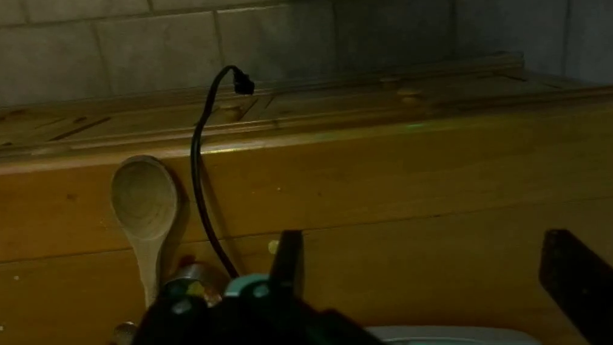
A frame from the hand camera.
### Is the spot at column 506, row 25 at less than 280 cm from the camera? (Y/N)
Y

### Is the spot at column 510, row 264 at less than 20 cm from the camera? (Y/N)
N

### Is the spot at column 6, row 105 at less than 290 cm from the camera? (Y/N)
Y

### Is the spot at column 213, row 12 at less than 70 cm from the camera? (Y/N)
N

